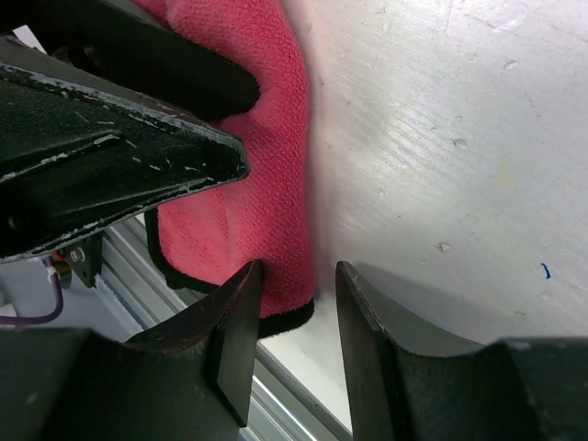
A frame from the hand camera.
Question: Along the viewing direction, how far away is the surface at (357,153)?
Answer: 14cm or so.

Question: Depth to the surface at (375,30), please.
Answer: About 12cm from the camera.

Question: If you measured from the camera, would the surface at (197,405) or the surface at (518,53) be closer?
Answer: The surface at (197,405), I think.

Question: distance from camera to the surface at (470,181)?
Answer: Roughly 11cm.

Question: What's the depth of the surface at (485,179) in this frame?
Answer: Roughly 11cm.

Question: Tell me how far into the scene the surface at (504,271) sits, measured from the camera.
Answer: Its depth is about 12cm.

